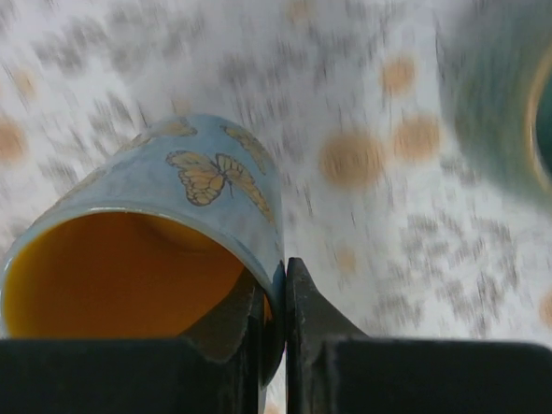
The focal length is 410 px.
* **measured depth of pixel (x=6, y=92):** 251 millimeters
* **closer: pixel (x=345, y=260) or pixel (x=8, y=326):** Pixel (x=8, y=326)
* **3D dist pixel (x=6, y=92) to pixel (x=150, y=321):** 191 millimeters
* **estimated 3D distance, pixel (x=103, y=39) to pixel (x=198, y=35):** 57 millimeters
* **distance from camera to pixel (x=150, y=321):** 158 millimeters
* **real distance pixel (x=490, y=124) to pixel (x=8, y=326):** 253 millimeters
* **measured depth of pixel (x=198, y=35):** 235 millimeters
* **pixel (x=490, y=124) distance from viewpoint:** 238 millimeters
